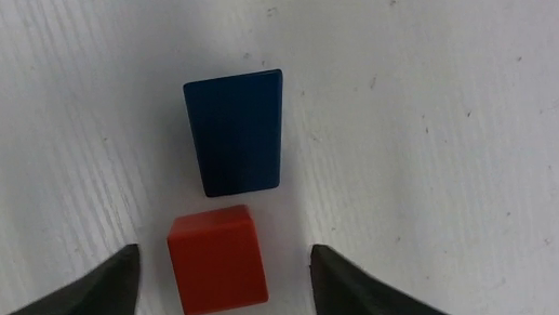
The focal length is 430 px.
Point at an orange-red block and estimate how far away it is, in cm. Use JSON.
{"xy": [214, 245], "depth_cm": 13.0}
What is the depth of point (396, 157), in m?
0.152
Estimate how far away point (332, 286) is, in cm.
11.6
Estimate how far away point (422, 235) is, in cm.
15.7
